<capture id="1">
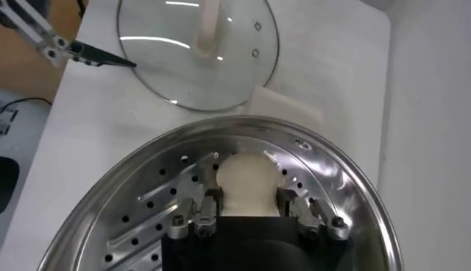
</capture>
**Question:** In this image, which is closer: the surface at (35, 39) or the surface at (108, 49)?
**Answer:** the surface at (35, 39)

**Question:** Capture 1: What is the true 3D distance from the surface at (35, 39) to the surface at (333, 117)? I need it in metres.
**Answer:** 0.456 meters

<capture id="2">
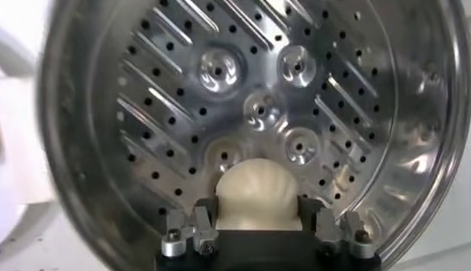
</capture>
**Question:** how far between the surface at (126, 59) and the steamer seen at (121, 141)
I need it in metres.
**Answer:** 0.064 meters

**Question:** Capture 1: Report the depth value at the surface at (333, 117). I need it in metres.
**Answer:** 0.477 meters

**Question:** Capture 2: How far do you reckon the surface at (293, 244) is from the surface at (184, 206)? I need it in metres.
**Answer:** 0.120 meters

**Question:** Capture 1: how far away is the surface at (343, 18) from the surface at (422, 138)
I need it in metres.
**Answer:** 0.288 meters

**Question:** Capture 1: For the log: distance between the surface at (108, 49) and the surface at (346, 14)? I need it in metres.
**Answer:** 0.477 meters

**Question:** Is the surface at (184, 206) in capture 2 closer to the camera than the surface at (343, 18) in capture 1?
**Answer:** yes

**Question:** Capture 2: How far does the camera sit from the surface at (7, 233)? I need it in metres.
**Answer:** 0.346 meters

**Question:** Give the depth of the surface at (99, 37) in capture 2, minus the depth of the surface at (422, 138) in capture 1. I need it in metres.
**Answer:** -0.244 meters

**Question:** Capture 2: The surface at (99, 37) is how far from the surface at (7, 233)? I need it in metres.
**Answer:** 0.299 meters

